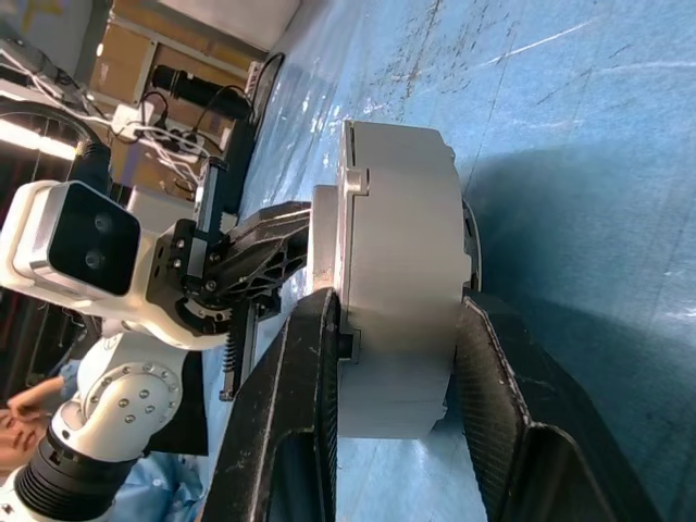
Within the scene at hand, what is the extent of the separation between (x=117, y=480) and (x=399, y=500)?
0.23 m

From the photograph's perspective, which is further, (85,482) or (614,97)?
(85,482)

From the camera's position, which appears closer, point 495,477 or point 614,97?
point 495,477

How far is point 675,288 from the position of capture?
84mm

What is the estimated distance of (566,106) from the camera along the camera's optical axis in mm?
123

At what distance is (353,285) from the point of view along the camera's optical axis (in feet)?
0.28

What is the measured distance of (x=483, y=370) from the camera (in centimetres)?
7.3

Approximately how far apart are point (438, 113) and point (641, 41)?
0.09m

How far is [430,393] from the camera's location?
94 millimetres

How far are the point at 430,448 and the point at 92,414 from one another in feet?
0.74

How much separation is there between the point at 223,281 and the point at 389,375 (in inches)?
4.58

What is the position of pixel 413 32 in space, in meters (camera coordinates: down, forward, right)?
(-0.133, 0.247, 0.040)

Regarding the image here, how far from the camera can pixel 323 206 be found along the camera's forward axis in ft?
0.35

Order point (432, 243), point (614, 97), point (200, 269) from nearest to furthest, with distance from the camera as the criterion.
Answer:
point (432, 243)
point (614, 97)
point (200, 269)

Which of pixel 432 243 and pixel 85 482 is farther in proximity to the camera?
pixel 85 482

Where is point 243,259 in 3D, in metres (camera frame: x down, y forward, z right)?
(-0.002, 0.177, -0.041)

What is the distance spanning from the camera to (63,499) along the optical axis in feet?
0.86

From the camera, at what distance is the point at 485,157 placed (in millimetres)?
152

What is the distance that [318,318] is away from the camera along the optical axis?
3.11 inches

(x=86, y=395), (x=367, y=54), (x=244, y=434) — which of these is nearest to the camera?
(x=244, y=434)

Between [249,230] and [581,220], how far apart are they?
0.12m

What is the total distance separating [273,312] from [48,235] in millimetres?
99

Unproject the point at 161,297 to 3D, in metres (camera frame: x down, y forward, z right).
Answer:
(0.015, 0.195, -0.083)
